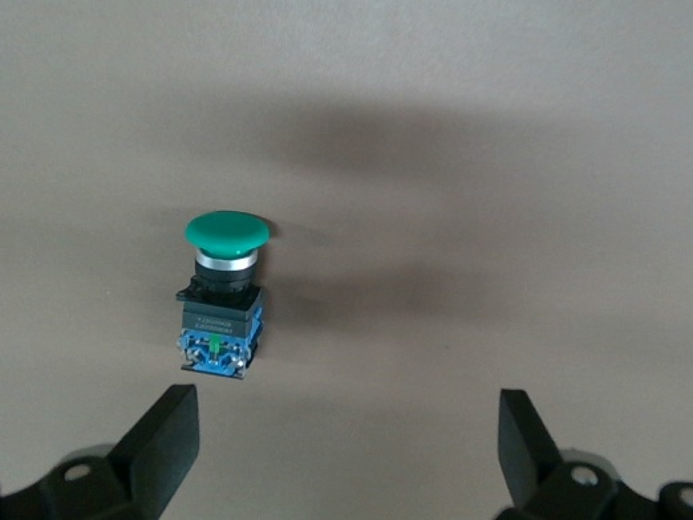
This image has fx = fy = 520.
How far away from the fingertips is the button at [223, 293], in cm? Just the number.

10.9

